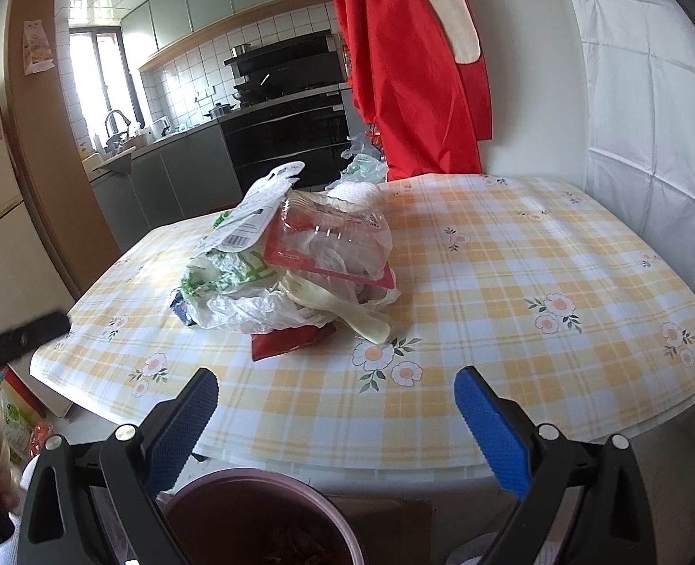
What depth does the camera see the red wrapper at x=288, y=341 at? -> ~25.9 cm
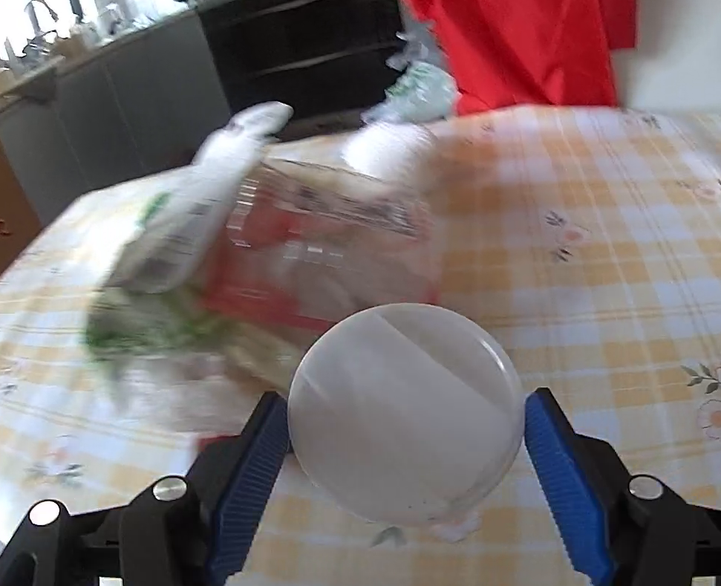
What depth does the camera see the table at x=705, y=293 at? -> ~25.5 cm
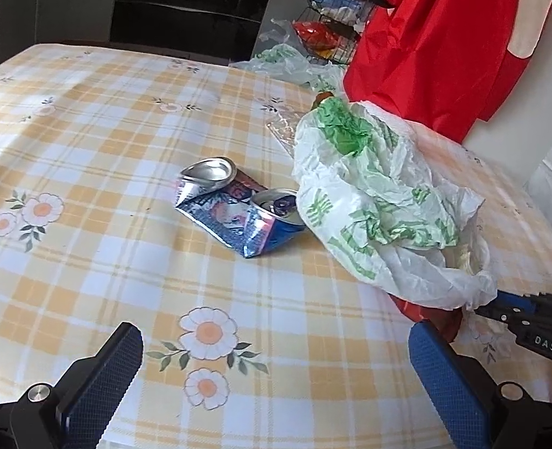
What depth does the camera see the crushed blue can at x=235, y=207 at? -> ~28.5 cm
